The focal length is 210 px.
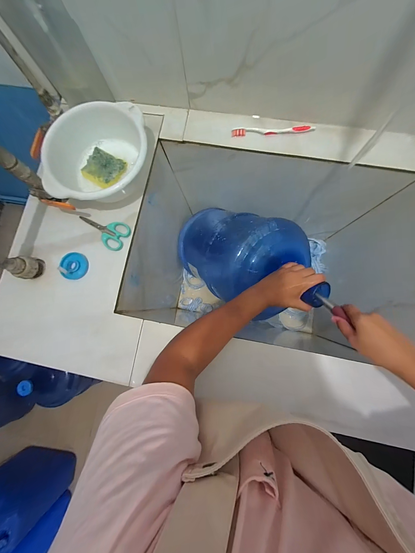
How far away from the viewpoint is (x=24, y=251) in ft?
1.564

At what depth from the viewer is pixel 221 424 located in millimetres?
234

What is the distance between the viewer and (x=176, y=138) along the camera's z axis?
50.1 cm

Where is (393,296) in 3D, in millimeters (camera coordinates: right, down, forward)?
(504, 55, 581)

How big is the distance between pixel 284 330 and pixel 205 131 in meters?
0.667

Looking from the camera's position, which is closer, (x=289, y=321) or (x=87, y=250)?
(x=87, y=250)

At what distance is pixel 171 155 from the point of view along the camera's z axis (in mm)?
555

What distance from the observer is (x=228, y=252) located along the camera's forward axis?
49.2 cm

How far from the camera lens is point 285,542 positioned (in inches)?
5.71

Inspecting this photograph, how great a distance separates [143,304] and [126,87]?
0.516m

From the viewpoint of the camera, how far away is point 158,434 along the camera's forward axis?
19.2cm

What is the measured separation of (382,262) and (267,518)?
2.161 feet

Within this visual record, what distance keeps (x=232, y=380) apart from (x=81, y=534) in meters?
0.330

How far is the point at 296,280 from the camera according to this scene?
0.414 m

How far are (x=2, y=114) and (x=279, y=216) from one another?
41.13 inches

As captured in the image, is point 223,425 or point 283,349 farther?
point 283,349

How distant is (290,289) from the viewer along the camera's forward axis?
0.411 metres

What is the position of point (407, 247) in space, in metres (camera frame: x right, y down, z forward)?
(0.484, -0.071, 0.519)

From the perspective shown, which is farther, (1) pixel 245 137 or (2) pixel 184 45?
(1) pixel 245 137

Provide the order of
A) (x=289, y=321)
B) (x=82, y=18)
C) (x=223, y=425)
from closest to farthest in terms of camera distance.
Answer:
(x=223, y=425) < (x=82, y=18) < (x=289, y=321)

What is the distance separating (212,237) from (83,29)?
461mm

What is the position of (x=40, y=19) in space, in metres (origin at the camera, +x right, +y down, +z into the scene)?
(-0.276, -0.424, 0.355)

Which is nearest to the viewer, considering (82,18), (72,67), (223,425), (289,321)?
(223,425)
